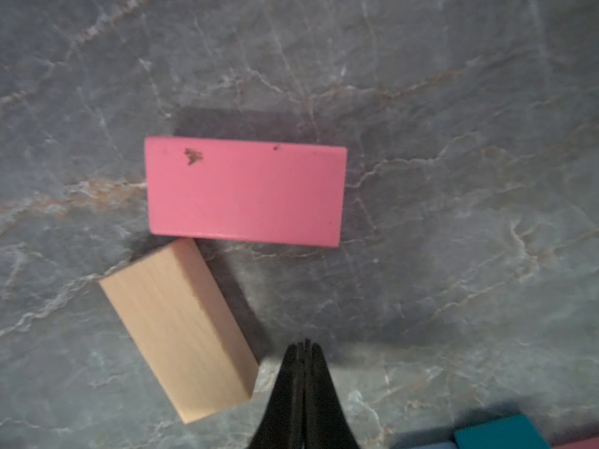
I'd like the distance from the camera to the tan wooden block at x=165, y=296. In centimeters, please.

8.4 cm

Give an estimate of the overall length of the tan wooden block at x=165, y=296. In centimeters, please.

5.8 cm

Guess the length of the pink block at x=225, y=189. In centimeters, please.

6.0 cm

